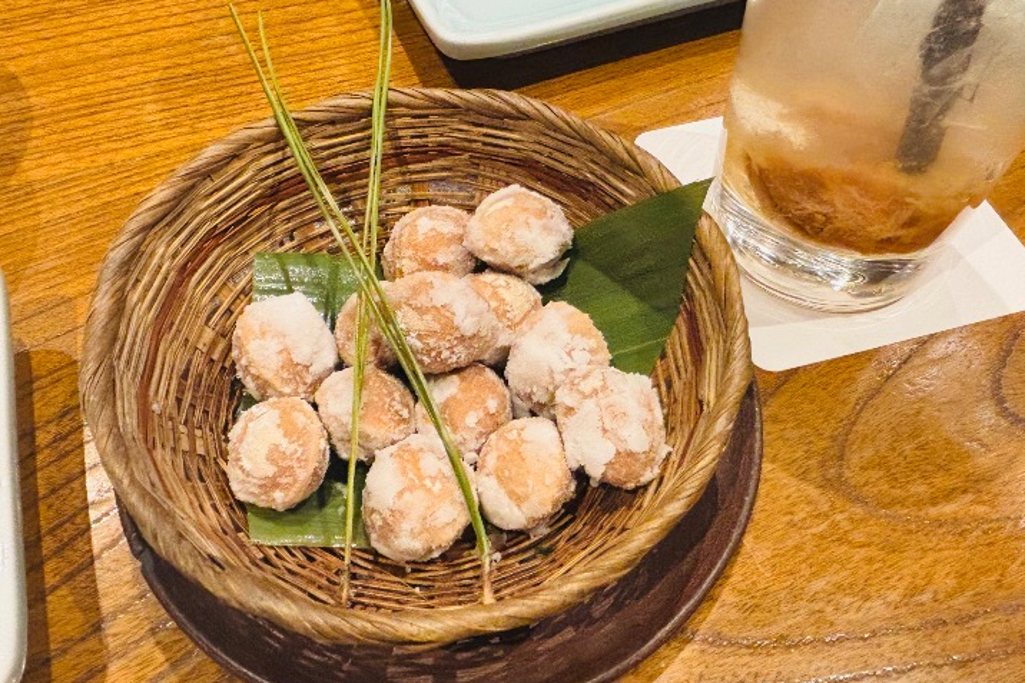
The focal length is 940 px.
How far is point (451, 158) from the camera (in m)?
0.218
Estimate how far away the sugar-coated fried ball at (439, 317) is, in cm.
22.3
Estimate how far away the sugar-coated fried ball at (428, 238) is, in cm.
24.4
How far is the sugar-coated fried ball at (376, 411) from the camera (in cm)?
22.3
